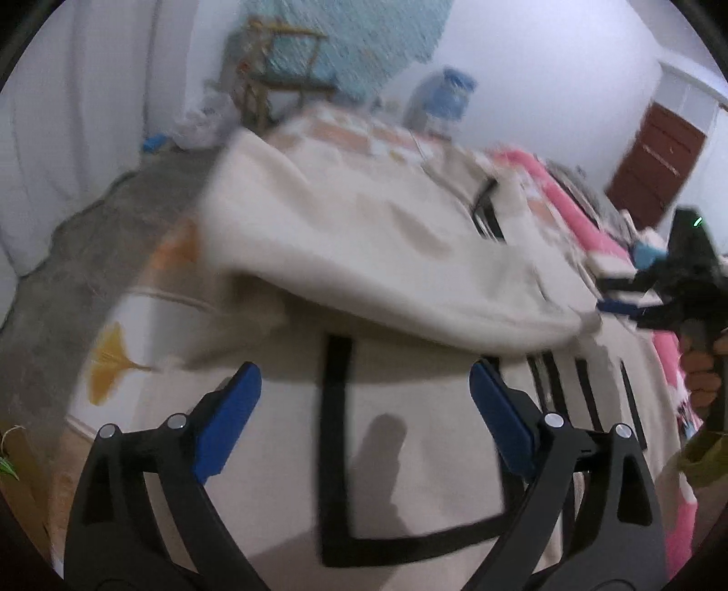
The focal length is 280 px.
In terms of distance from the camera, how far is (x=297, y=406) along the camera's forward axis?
120 millimetres

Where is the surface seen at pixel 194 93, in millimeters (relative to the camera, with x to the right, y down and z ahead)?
(-991, -1138, 1093)

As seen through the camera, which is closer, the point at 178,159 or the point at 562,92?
the point at 178,159

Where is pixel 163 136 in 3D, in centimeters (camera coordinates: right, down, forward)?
(-114.6, -87.4, 109.8)

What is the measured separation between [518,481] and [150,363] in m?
0.215

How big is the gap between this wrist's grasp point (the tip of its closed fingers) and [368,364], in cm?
1.7

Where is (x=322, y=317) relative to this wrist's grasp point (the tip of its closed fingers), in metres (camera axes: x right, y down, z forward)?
(-0.024, -0.019, 0.027)

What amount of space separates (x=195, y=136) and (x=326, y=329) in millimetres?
1497

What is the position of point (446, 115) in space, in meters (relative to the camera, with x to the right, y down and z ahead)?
(0.549, -1.184, 1.574)

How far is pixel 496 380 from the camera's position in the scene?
0.090 metres

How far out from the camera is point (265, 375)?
0.409 ft

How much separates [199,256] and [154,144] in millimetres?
1563

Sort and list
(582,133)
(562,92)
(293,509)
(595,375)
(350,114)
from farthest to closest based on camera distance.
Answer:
(582,133) → (562,92) → (350,114) → (595,375) → (293,509)

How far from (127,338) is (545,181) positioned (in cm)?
83.3

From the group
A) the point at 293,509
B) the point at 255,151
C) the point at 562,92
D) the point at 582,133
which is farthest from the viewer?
the point at 582,133

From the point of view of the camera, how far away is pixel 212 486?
8.1 cm

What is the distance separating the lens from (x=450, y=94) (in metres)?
1.461

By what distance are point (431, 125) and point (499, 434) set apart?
195.8cm

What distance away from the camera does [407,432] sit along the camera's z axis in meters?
0.127

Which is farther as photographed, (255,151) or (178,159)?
(178,159)

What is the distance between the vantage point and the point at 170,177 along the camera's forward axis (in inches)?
37.45

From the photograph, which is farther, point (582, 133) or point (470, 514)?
point (582, 133)

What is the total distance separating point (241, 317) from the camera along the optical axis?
133mm

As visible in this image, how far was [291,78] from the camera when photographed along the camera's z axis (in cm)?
111.0

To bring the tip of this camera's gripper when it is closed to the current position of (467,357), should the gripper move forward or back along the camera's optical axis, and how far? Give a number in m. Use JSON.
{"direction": "forward", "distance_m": 0.041}

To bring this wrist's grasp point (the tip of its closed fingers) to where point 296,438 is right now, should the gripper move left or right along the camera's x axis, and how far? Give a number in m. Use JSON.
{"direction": "left", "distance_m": 0.030}

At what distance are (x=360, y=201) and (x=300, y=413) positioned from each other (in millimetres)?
169
